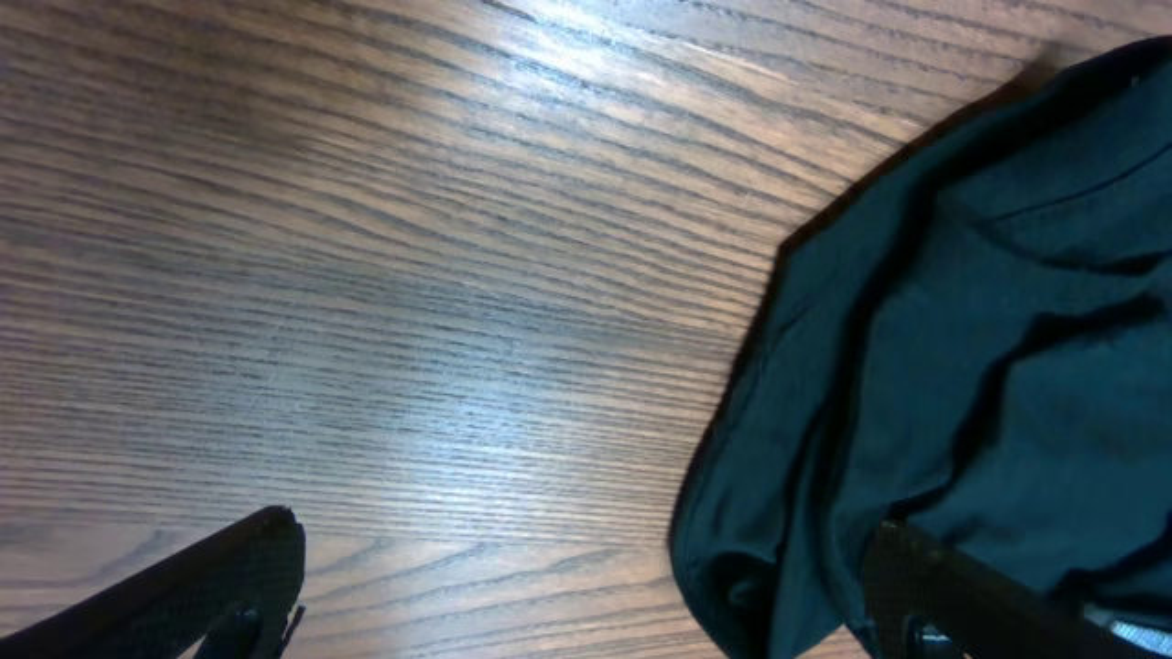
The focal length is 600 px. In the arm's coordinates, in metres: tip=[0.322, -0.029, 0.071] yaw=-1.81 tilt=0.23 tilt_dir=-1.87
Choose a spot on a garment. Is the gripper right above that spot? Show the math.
Garment: at (949, 396)
Going straight down, the gripper lands at: (519, 321)
Error right in the picture ≈ 0.140 m
Error up in the picture ≈ -0.035 m
Picture right, in the arm's axes = (cos(yaw), sin(yaw)) = (cos(-1.81), sin(-1.81)) = (-0.237, -0.972)
Picture up, in the arm's axes = (-sin(yaw), cos(yaw)) = (0.972, -0.237)
Move = error right × picture right + error up × picture up = 0.140 × (-0.237, -0.972) + (-0.035) × (0.972, -0.237) = (-0.067, -0.128) m
Goal = tip + move = (0.322, -0.029) + (-0.067, -0.128) = (0.255, -0.157) m
Length of the move = √((-0.067)² + (-0.128)²) = 0.144 m
Lined up (within 0.02 m)? 0.144 ≥ 0.02, so no
